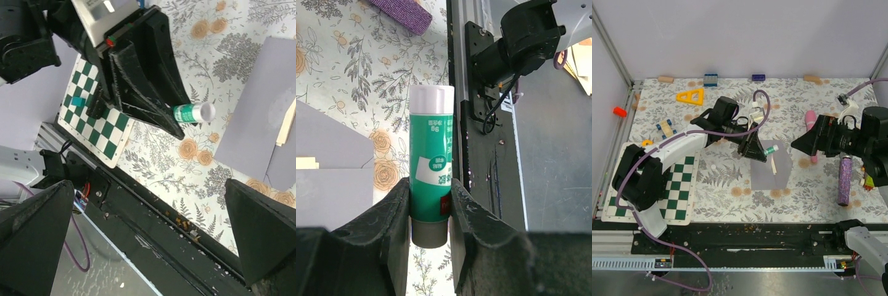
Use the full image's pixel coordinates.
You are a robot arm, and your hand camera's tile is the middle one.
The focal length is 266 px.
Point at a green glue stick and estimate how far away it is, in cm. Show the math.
Pixel: (431, 157)
Endpoints: (431, 85), (431, 248)
Span in the image = 248 - 85 = 163 px
Physical span ~ 7.3 cm
Depth = focal length * physical span / span in the image = 266 * 7.3 / 163 = 11.9 cm
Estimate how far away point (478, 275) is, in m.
0.057
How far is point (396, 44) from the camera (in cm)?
39.1
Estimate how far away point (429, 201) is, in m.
0.117
